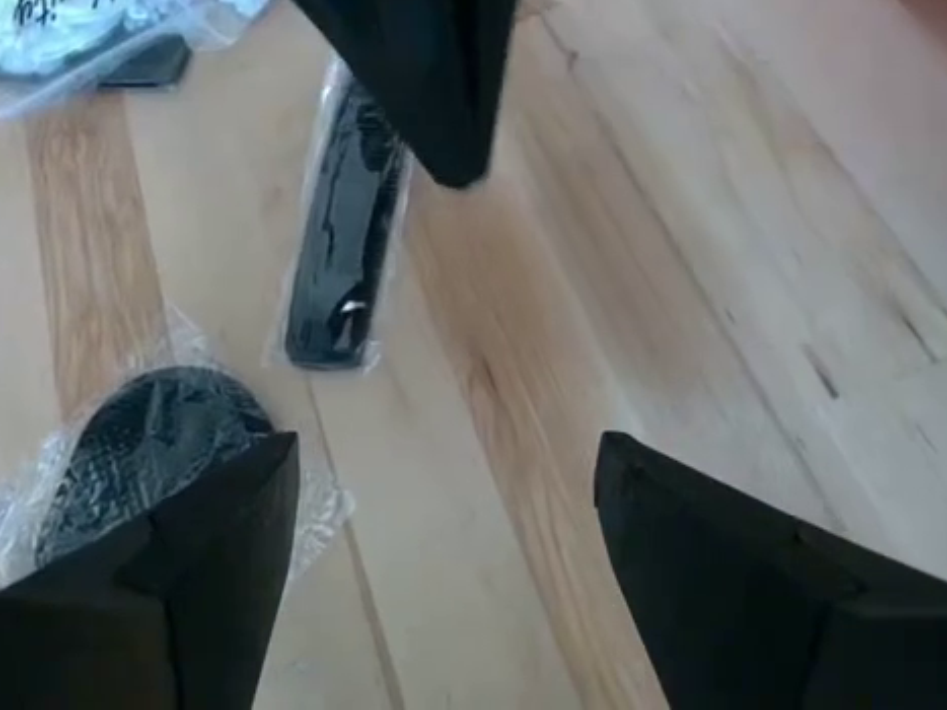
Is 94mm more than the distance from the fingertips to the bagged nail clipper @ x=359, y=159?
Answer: no
